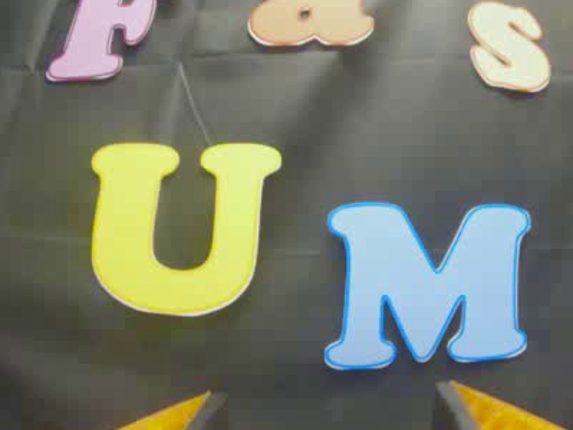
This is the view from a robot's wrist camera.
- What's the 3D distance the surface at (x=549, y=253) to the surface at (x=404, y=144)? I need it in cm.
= 36.8
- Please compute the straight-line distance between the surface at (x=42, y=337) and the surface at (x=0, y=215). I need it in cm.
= 29.4
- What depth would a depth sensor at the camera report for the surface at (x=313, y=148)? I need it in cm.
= 83.6
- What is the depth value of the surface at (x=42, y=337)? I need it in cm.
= 76.2
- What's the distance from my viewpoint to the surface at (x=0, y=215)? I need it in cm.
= 82.1
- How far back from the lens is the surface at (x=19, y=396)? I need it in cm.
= 74.9
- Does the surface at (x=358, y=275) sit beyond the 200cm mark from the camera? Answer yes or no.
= No.
